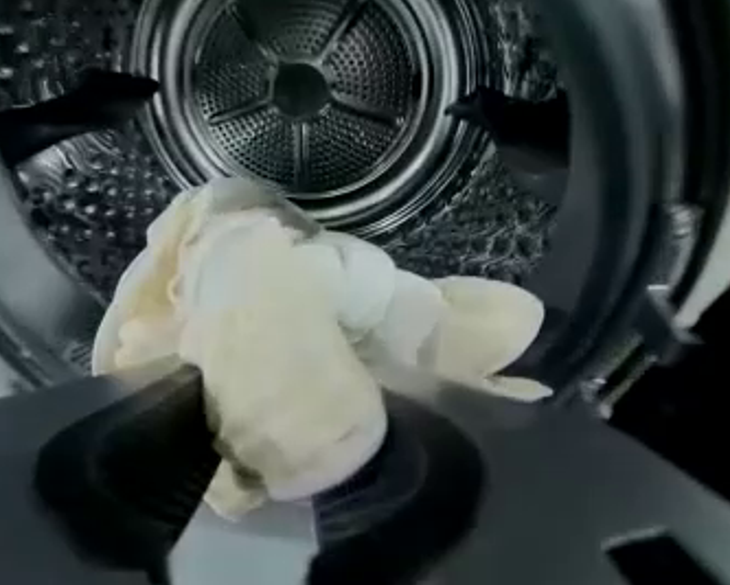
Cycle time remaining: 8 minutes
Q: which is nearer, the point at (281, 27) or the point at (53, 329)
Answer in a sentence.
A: Comparing how far the point at (281, 27) and the point at (53, 329) are from the camera, the nearer is the point at (53, 329).
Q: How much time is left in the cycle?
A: There are 8 minutes left in the cycle.
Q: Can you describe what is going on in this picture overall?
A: The camera looks into the metal drum of a laundry machine with its door opening in view. A bundle of pale, cream-colored fabric is at the front of the drum, between the dark jaws of a gripper. The drum's back wall has a round panel with many small holes.
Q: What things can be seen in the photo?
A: I can see a metal laundry machine drum, a bundle of cream-colored cloth and a dark gripper.
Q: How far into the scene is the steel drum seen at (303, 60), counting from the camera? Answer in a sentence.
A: The steel drum seen at (303, 60) lies at roughly 0.441 m from the camera.
